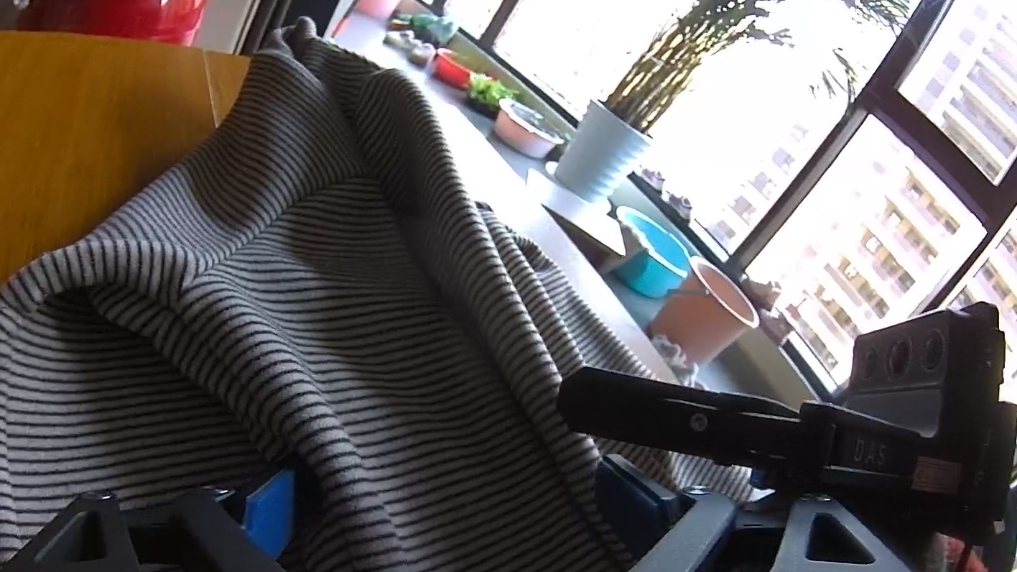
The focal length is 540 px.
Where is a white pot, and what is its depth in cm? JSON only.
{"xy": [606, 147], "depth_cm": 182.3}
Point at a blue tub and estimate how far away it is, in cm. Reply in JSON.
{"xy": [658, 268], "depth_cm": 167.7}
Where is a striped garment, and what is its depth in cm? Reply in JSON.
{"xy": [307, 290], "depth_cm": 19.0}
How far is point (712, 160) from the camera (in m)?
1.917
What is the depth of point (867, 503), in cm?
10.9
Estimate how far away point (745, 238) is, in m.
1.838
